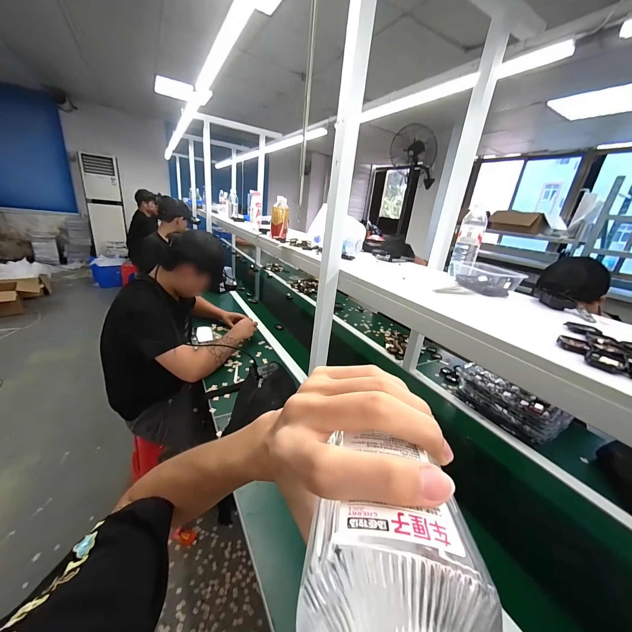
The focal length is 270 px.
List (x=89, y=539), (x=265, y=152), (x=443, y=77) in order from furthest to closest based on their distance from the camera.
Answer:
(x=265, y=152) > (x=443, y=77) > (x=89, y=539)

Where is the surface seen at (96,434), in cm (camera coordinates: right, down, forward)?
(-117.2, 62.9, 145.7)

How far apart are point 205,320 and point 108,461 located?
94.8cm

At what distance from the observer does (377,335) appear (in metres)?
1.414

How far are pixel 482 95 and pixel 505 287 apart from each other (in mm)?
579

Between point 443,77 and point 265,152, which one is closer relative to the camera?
point 443,77

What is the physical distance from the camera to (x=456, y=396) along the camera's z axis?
3.246 feet

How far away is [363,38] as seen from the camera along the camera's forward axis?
57.4 centimetres

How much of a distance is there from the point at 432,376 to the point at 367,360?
0.287 meters

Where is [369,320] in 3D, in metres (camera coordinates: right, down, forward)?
(0.313, 0.027, 1.608)

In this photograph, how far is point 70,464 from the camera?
1.390 m

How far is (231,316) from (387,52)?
2.091 metres

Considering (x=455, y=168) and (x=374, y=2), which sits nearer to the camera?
(x=374, y=2)

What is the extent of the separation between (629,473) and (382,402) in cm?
95.2

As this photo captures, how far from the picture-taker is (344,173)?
664 millimetres

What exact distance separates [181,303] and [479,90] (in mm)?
1217

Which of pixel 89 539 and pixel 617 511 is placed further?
pixel 617 511

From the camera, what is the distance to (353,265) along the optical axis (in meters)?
0.852

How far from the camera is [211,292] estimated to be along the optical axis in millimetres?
1796

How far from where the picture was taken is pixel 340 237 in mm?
724

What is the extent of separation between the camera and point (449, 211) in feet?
2.960

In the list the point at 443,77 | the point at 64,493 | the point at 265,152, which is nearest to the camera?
the point at 443,77

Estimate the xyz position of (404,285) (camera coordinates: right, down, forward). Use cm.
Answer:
(22.2, -7.5, 68.2)
